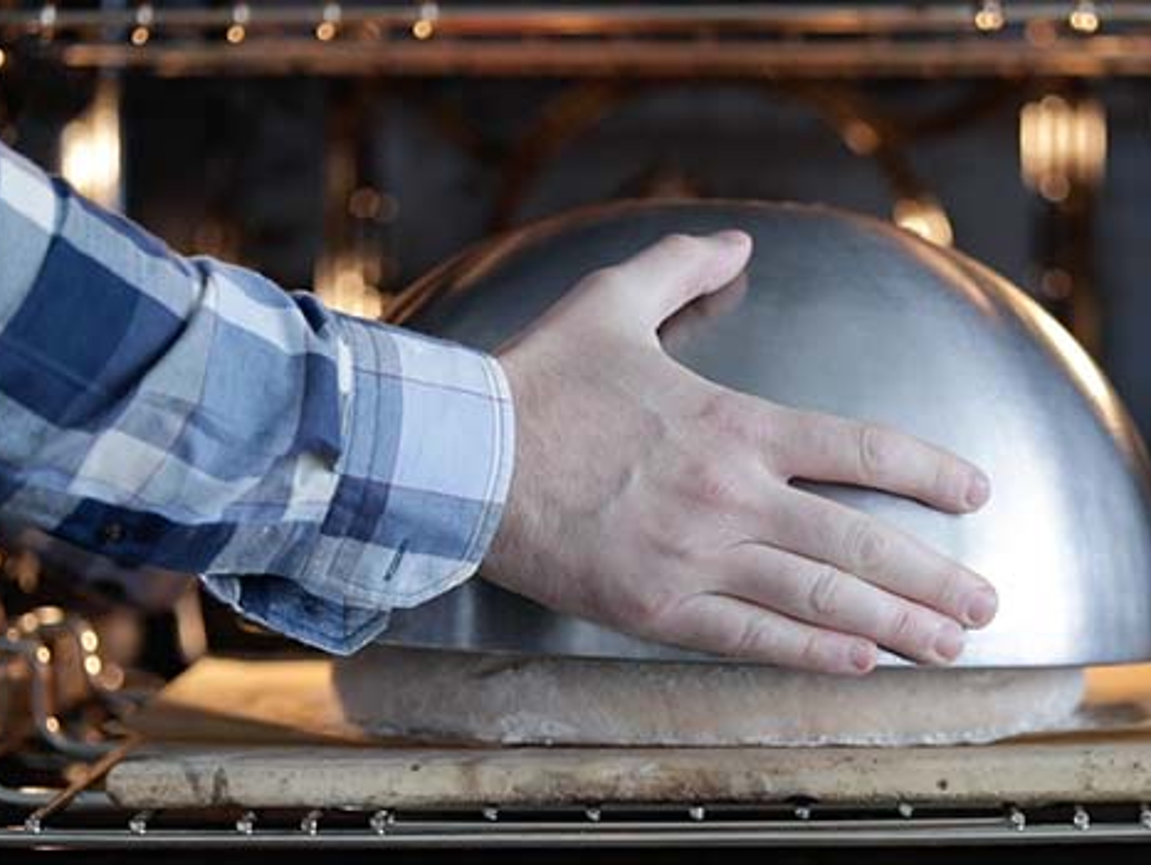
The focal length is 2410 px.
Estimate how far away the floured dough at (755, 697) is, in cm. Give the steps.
Edges: (332, 688), (1076, 712)
Actual size ≈ 28.0 cm
Apparent size = sqrt((1076 - 332)^2 + (712 - 688)^2) = 744 px
Depth = focal length * actual size / apparent size = 2410 * 28.0 / 744 = 90.7 cm
